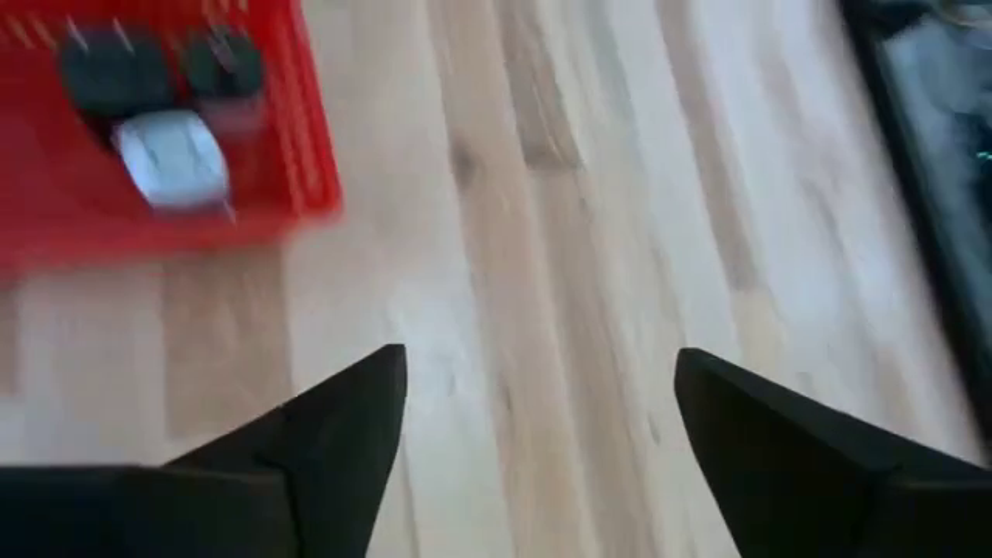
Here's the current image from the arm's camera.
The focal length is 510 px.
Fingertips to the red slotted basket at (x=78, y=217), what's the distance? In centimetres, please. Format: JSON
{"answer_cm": 19.9}
